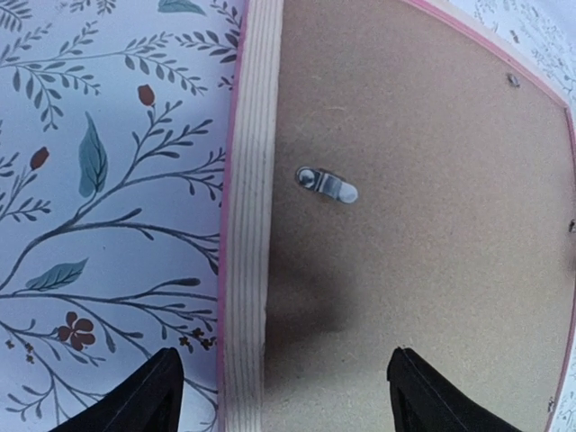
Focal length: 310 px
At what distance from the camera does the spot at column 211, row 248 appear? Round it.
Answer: 11 centimetres
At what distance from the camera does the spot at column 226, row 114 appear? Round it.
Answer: 12 centimetres
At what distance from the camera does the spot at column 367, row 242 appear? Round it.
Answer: 13 centimetres
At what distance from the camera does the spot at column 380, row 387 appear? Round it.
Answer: 12 centimetres
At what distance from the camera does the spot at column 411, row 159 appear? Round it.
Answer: 14 centimetres
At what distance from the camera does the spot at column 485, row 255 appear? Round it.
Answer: 15 centimetres
